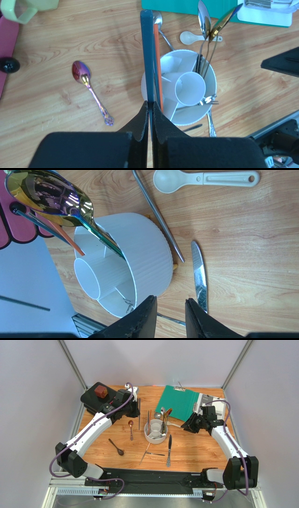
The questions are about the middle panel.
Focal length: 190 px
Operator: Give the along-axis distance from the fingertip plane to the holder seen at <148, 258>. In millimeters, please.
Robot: Around 88 mm forward.
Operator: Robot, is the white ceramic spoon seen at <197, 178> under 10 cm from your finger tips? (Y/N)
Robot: N
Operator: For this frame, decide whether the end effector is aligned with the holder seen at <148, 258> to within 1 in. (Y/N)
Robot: N
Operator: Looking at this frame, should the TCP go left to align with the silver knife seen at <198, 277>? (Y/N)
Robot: N
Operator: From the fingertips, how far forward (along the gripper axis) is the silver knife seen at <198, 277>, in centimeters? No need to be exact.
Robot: Around 10 cm to go.
